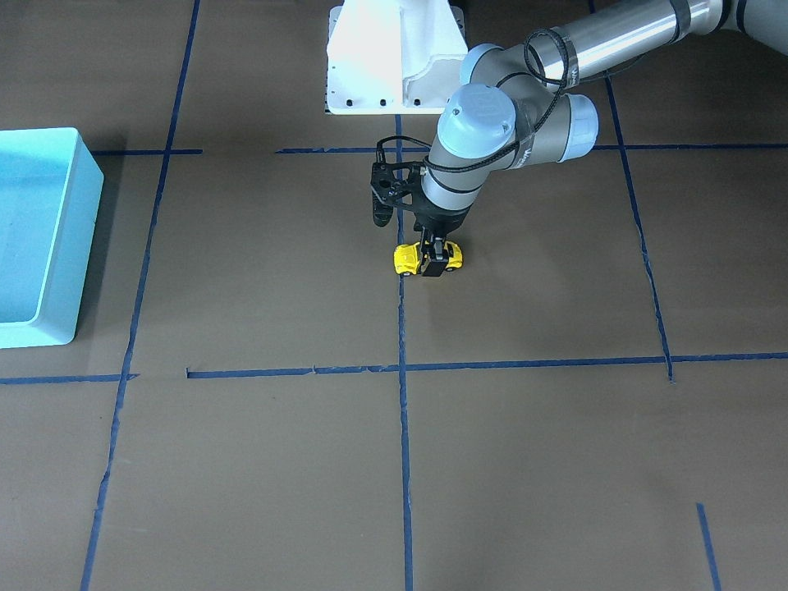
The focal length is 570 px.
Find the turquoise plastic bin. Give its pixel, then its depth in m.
(6, 222), 0.896 m
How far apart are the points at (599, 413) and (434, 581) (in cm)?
32.1
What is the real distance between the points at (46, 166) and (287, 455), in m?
0.632
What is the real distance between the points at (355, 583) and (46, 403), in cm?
49.5
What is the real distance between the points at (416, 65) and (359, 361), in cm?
55.9
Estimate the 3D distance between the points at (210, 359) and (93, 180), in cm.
36.4
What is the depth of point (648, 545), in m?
0.748
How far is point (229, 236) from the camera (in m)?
0.914
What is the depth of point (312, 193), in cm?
95.5
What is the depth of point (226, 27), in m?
1.092
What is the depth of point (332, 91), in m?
1.023
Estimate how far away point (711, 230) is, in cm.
95.8
